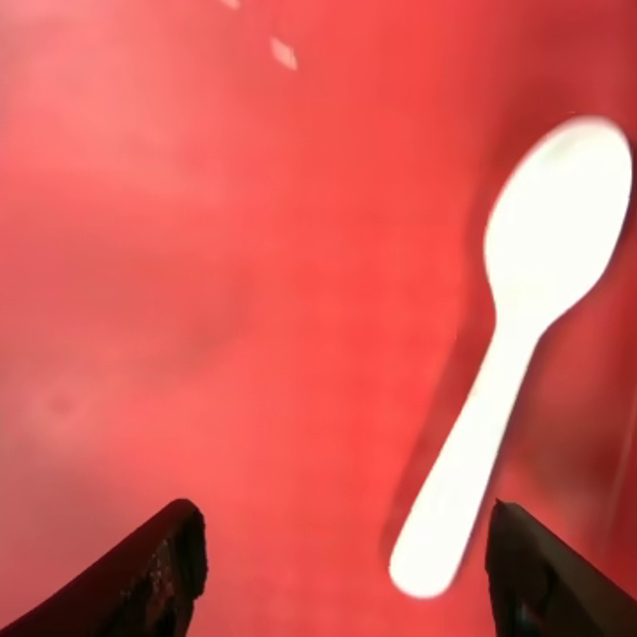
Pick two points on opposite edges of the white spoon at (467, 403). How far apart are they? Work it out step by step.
True size ~ 15.6 cm
Opposite edges: (389, 563), (607, 120)
Size in pixels = sqrt((607 - 389)**2 + (563 - 120)**2) = 494 px
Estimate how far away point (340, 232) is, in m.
0.172
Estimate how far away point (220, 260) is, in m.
0.180
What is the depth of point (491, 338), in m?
0.175
